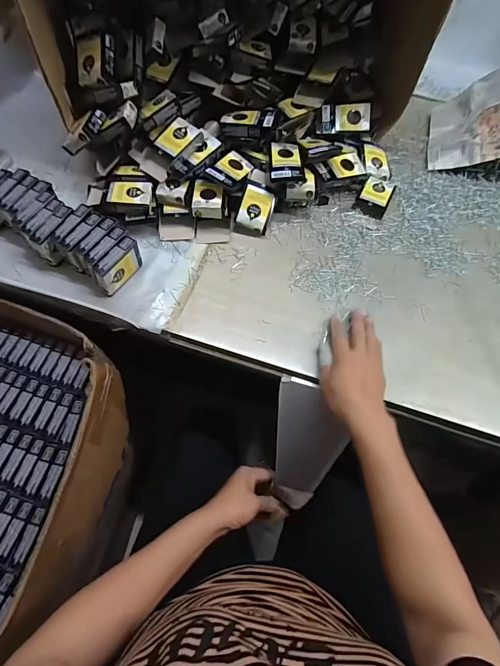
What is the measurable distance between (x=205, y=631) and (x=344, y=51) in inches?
32.53

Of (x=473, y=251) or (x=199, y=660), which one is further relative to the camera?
(x=473, y=251)

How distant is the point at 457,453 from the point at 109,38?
983 millimetres

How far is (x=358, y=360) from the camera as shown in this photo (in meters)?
0.434

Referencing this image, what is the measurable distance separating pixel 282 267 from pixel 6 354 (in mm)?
456

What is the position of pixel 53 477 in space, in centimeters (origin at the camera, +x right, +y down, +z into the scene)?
(-26.7, 19.6, 47.0)

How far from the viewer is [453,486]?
75.0 cm

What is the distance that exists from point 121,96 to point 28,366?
1.445 ft

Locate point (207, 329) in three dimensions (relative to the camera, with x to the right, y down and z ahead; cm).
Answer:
(-6.0, -0.5, 48.9)

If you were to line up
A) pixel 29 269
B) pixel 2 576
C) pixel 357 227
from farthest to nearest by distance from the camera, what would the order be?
1. pixel 357 227
2. pixel 29 269
3. pixel 2 576

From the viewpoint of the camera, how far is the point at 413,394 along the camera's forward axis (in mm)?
458

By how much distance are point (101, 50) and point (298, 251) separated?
1.369 ft

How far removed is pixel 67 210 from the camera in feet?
1.651

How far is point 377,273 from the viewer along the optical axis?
0.542m

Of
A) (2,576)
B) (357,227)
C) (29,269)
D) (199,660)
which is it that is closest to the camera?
(199,660)

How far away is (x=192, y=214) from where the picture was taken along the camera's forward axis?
54.2 cm

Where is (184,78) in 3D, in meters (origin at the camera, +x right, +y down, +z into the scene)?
(-0.111, -0.430, 0.585)

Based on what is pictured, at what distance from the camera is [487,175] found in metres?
0.651

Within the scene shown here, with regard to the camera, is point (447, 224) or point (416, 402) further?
point (447, 224)

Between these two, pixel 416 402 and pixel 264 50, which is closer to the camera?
pixel 416 402

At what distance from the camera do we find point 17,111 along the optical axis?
68.4 centimetres

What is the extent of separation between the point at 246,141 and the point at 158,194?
0.584 feet

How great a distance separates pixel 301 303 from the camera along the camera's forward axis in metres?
0.514
